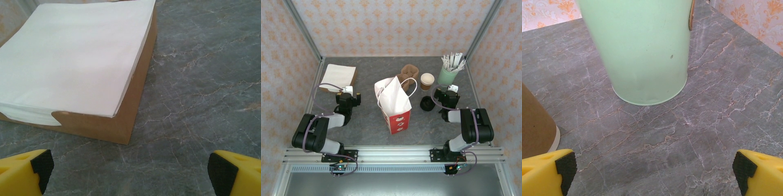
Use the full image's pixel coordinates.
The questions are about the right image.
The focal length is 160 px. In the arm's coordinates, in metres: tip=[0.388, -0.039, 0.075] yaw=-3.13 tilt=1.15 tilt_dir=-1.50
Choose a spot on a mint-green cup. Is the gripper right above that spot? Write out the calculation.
Mint-green cup: at (648, 49)
Where the gripper would land: (663, 180)
Gap right in the picture ≈ -0.003 m
Gap up in the picture ≈ 0.083 m
Picture right, in the arm's axes = (cos(yaw), sin(yaw)) = (cos(-3.13), sin(-3.13)) = (-1.000, -0.012)
Picture up, in the arm's axes = (-sin(yaw), cos(yaw)) = (0.012, -1.000)
Move = gap right × picture right + gap up × picture up = -0.003 × (-1.000, -0.012) + 0.083 × (0.012, -1.000) = (0.004, -0.083) m
Target = tip + move = (0.388, -0.039) + (0.004, -0.083) = (0.392, -0.122) m
Length of the move = √(0.004² + (-0.083)²) = 0.083 m
Lined up (within 0.02 m)? 0.083 ≥ 0.02, so no
